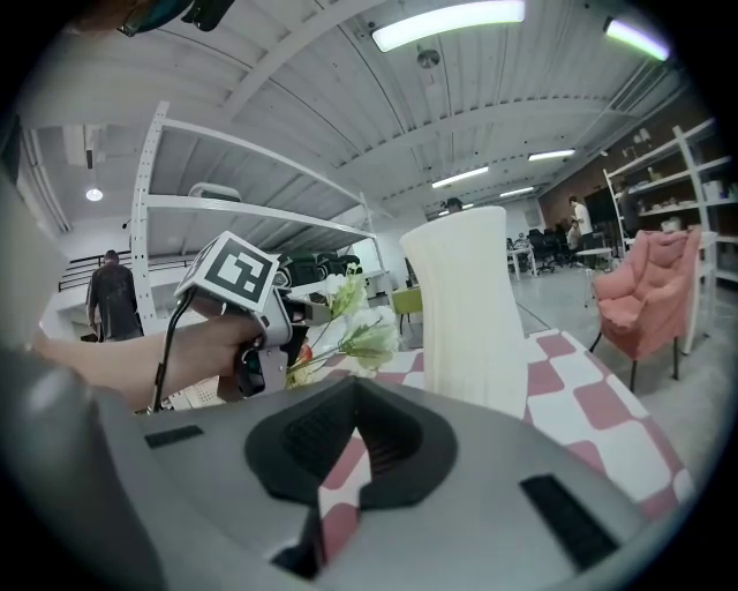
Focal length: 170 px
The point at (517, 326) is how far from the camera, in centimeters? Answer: Looks like 9.6cm.
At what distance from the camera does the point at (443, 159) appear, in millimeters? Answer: Close to 2659mm.
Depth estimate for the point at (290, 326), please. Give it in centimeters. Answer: About 17.1cm from the camera.
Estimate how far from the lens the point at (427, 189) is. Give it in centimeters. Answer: Around 391.8cm.
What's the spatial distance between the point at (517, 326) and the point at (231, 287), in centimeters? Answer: They're about 22.5cm apart.
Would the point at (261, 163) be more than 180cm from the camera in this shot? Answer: No.
